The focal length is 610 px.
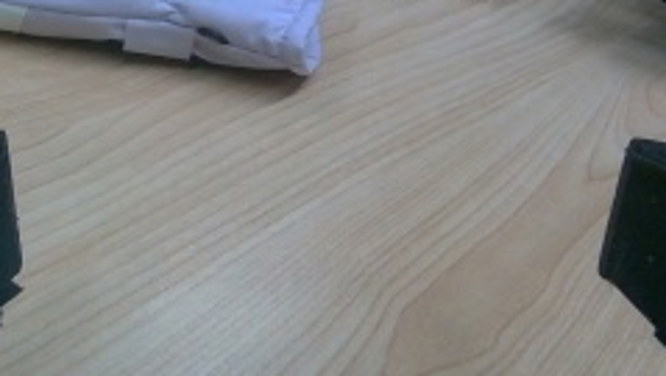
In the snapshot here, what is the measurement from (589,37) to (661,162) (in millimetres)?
289

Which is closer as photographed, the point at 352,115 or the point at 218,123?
the point at 218,123

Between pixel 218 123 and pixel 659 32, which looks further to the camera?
pixel 659 32

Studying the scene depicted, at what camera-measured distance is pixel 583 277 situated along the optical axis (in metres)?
0.196

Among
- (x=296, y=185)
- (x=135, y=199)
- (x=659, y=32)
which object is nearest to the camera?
(x=135, y=199)

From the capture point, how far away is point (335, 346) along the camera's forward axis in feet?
0.512

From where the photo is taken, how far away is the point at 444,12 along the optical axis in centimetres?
33.6

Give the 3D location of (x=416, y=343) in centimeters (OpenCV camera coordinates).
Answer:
(2.1, 4.0, 16.3)

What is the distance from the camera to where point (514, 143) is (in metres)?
0.248

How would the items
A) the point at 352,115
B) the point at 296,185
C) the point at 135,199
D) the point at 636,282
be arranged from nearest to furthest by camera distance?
the point at 636,282
the point at 135,199
the point at 296,185
the point at 352,115

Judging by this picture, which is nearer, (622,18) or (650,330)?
(650,330)

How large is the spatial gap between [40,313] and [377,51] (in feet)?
0.641

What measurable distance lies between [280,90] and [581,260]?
0.123 meters

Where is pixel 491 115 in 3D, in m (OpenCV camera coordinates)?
(0.065, -0.031, 0.261)

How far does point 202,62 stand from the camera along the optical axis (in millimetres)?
248

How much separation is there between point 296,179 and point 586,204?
10.3 cm

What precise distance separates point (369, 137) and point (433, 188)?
32mm

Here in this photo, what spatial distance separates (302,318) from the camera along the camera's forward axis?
16.1 cm

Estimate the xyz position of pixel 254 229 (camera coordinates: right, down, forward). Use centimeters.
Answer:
(-2.4, 1.2, 18.1)

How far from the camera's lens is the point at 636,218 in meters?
0.091

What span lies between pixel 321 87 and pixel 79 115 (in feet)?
0.323

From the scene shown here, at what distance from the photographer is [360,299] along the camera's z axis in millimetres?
170

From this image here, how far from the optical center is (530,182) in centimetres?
22.9
